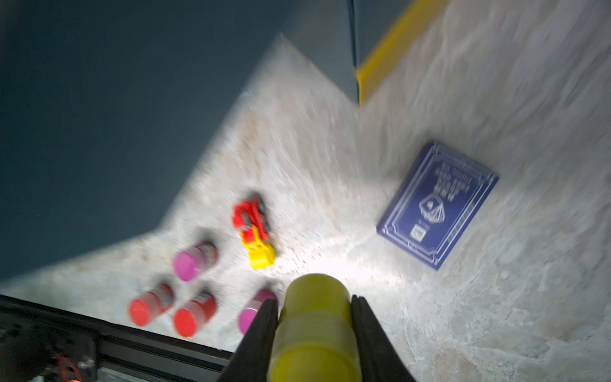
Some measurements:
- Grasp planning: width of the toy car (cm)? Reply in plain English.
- The span of the toy car from edge to edge is 2.9 centimetres.
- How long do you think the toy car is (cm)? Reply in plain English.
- In real life, the toy car is about 6.8 centimetres long.
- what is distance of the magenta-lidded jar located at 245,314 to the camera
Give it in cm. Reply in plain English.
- The magenta-lidded jar located at 245,314 sits 21.5 centimetres from the camera.
